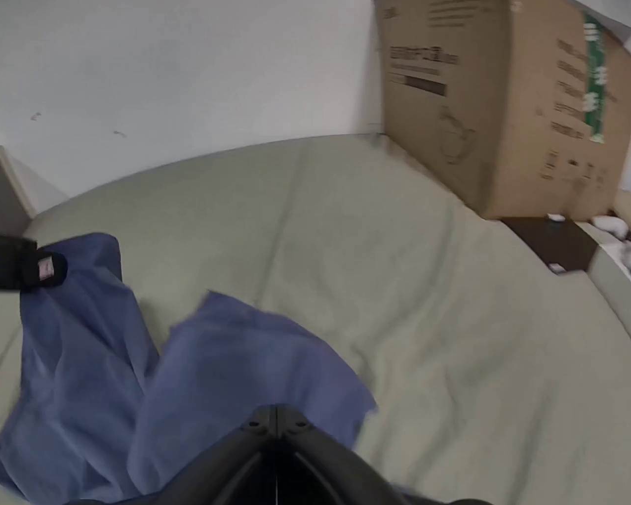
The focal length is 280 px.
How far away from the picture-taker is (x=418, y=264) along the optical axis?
1.266 ft

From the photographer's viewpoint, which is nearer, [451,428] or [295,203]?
[451,428]

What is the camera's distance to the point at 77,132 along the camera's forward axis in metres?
0.726

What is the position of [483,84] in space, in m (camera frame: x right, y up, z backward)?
(0.312, 0.312, -0.404)

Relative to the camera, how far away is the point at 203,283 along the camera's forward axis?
37.2 centimetres

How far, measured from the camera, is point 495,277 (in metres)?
0.363

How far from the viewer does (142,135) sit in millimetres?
812

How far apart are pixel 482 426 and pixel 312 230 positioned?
36.2cm

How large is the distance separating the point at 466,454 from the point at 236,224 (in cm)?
47.4

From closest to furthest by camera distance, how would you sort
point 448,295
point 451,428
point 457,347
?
point 451,428, point 457,347, point 448,295

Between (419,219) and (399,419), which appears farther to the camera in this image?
(419,219)

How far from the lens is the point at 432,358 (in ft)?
0.883

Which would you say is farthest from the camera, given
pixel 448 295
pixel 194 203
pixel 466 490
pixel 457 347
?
pixel 194 203

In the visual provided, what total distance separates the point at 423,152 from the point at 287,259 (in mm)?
527

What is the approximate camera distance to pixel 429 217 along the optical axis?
487 millimetres

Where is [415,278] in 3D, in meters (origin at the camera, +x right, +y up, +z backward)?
(0.135, -0.032, -0.363)

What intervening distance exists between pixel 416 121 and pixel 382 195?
32.7 cm

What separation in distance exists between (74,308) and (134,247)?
0.295 m

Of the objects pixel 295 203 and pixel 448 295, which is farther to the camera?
pixel 295 203

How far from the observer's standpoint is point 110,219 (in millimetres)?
584

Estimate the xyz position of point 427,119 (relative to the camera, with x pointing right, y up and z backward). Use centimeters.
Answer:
(29.0, 34.1, -64.3)

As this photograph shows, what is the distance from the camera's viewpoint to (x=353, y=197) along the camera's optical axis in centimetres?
54.8

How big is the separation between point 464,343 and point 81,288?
41.2 centimetres
